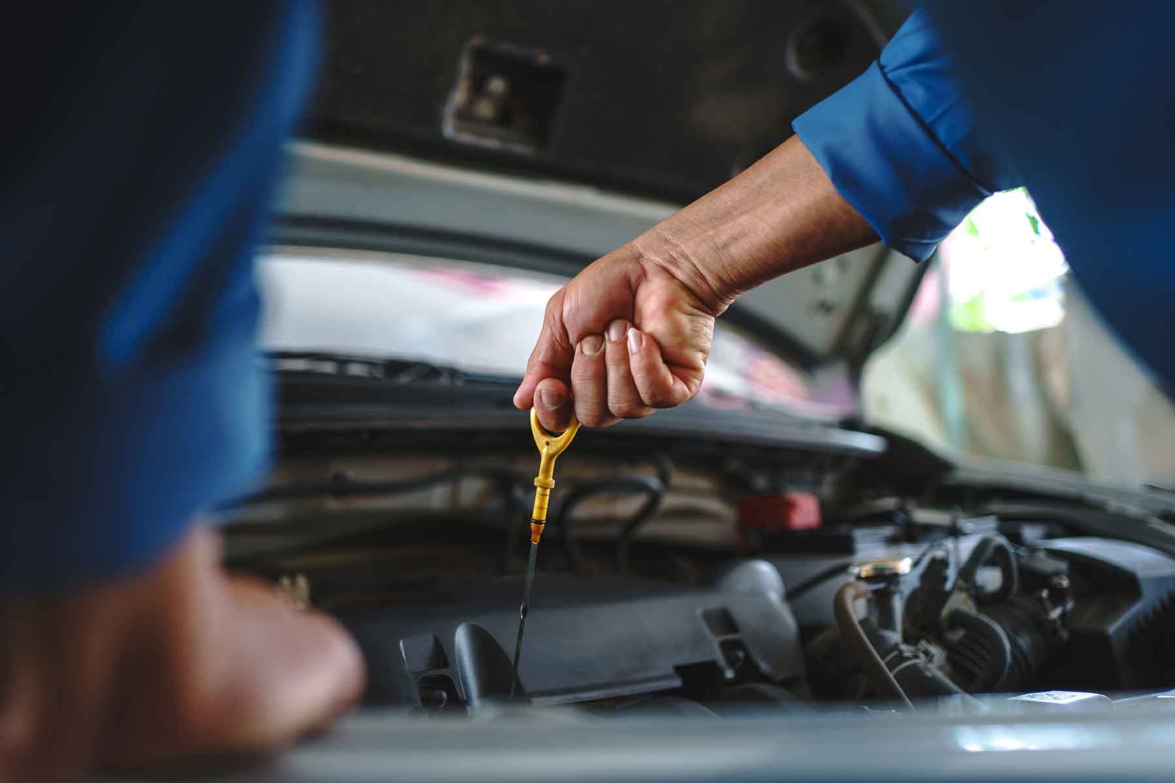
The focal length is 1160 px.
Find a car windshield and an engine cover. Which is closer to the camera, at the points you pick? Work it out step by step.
Car windshield: pixel (480, 323), depth ≈ 163.9 cm
Engine cover: pixel (575, 637), depth ≈ 95.7 cm
Depths: 95.7 < 163.9
Answer: engine cover
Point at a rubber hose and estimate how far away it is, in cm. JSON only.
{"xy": [863, 640], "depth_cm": 92.6}
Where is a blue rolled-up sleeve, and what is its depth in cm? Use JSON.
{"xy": [907, 145], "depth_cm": 89.6}
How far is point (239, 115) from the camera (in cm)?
49.1
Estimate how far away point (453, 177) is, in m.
1.377
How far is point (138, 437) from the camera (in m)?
0.489
